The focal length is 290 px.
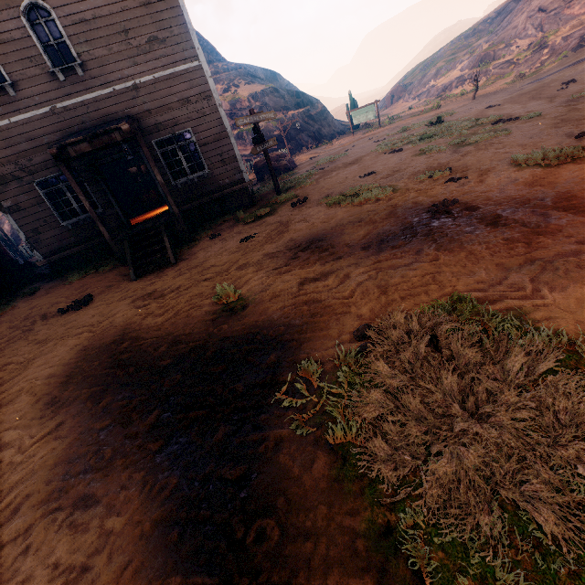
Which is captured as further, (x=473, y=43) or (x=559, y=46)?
(x=473, y=43)

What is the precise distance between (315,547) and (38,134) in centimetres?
1276

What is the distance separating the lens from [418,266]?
13.7 ft

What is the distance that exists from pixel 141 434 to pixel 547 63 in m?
36.0

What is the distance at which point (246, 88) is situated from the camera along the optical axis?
111ft

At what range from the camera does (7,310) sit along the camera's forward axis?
862 cm

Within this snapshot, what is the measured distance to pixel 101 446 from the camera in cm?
302

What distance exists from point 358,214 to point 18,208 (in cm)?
1101

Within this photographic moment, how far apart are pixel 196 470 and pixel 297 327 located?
74.0 inches

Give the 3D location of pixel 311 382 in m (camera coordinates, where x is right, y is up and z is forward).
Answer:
(0.18, -0.88, 2.85)

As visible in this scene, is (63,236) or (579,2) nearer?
(63,236)

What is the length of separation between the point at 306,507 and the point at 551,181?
6.66 m

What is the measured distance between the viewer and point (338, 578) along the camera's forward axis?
1.57 metres

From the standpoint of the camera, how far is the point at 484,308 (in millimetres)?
3043

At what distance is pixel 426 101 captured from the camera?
3850 cm

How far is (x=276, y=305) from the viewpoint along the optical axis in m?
4.38

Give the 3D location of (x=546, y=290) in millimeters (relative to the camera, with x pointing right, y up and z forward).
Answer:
(2596, 23, 2994)

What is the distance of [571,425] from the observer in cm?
156

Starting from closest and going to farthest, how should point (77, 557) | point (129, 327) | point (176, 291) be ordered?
point (77, 557)
point (129, 327)
point (176, 291)

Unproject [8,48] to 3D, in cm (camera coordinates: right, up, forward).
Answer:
(-807, 693, 832)

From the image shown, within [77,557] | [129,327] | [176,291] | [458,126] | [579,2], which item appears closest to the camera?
[77,557]

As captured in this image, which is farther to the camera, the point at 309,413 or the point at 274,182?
the point at 274,182

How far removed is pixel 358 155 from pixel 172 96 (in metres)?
9.33
